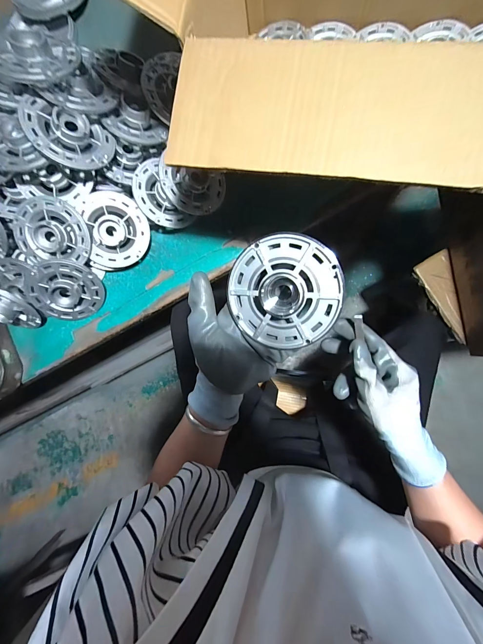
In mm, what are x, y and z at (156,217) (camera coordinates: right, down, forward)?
(-134, -166, 448)

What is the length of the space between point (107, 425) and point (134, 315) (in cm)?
93.4

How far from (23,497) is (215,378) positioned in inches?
57.16

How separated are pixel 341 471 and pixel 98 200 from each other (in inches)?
21.19

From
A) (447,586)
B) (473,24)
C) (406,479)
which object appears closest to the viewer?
(447,586)

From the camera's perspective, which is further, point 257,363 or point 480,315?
point 480,315

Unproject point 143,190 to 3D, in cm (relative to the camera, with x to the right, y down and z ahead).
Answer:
(-15.2, -20.6, 44.1)

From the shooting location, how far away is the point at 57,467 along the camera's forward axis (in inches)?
48.03

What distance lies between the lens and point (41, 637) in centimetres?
15.7

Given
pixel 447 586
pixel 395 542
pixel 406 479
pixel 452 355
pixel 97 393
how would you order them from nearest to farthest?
pixel 447 586, pixel 395 542, pixel 406 479, pixel 452 355, pixel 97 393

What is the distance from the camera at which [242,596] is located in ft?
0.604

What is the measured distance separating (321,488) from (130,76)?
0.621m

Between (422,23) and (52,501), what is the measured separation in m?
1.794

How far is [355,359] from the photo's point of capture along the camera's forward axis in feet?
0.970

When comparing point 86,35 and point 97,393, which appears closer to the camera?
point 86,35

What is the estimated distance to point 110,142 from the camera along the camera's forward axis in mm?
416

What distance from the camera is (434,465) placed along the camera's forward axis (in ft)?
0.968

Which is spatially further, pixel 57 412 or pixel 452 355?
pixel 57 412

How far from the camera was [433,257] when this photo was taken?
0.697 m

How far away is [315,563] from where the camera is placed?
0.735 feet

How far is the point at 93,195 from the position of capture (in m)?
0.428

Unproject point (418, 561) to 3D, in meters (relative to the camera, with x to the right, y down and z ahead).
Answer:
(0.142, 0.192, 0.227)

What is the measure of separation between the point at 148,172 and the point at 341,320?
1.224 feet
